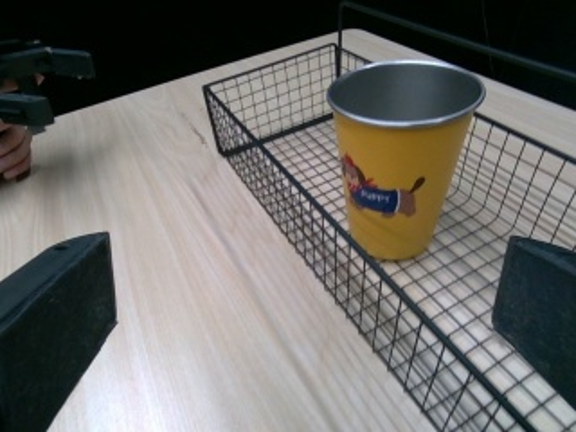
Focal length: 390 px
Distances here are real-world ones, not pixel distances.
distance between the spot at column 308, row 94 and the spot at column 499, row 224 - 28 cm
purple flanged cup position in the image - no purple flanged cup in this image
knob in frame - false
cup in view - true
